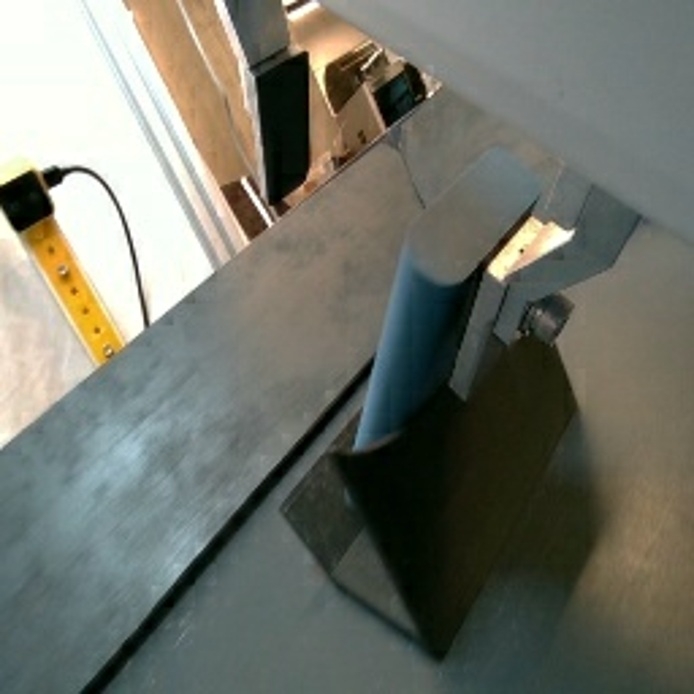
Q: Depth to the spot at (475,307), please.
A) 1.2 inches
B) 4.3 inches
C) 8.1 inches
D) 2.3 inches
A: B)
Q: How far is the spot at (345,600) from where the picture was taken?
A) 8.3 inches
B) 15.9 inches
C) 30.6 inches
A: A)
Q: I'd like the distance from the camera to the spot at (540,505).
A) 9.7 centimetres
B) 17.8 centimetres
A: B)
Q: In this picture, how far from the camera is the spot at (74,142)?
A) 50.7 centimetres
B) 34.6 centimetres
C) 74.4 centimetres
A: A)
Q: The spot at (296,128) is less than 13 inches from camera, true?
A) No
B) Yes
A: B)
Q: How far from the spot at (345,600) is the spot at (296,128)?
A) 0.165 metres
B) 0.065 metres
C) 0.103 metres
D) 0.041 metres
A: A)
